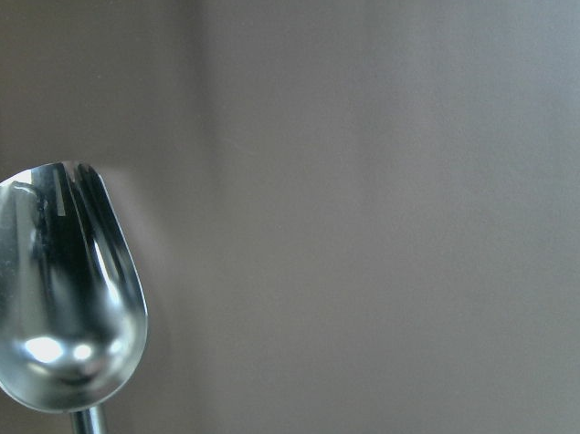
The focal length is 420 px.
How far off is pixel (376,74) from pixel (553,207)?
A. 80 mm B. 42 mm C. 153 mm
C
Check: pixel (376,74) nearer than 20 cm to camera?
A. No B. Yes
A
